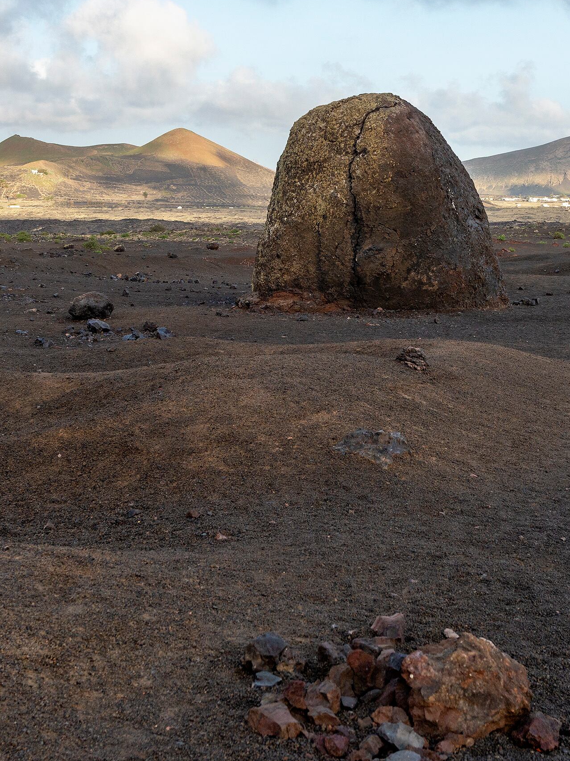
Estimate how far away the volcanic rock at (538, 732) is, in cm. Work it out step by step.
Edge pixels: (511, 734), (559, 734)
Physical size ≈ 19.1 cm
Size in pixels = 559 - 511 = 48 px
Focal length ≈ 890 px
Distance = focal length * physical size / size in pixels = 890 * 19.1 / 48 = 354.1 cm
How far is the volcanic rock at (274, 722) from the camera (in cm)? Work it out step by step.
Edge pixels: (247, 719), (302, 728)
Physical size ≈ 21.6 cm
Size in pixels = sqrt((302 - 247)^2 + (728 - 719)^2) = 56 px
Distance = focal length * physical size / size in pixels = 890 * 21.6 / 56 = 343.3 cm
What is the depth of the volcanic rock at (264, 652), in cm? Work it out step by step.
Edge pixels: (245, 648), (285, 648)
Physical size ≈ 17.6 cm
Size in pixels = 285 - 245 = 40 px
Distance = focal length * physical size / size in pixels = 890 * 17.6 / 40 = 391.6 cm
